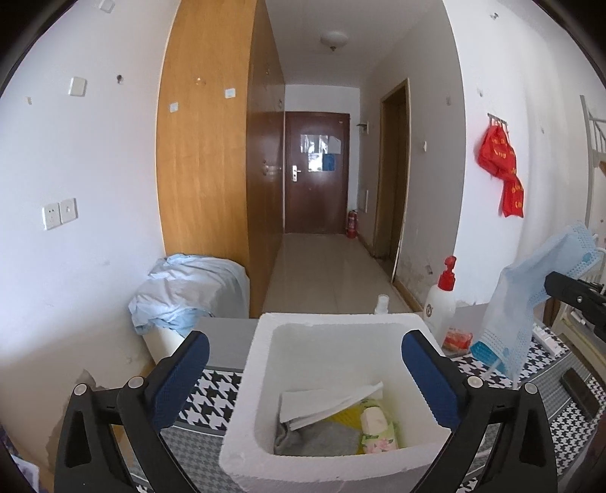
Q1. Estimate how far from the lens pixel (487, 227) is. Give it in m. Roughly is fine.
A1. 1.18 m

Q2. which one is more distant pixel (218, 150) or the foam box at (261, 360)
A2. Pixel (218, 150)

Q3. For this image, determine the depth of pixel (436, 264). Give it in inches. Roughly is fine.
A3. 58 in

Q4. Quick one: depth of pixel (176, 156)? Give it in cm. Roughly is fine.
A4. 111 cm

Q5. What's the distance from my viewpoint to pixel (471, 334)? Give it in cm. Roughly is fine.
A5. 38 cm

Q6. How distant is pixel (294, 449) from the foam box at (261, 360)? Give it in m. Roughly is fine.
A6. 0.13 m

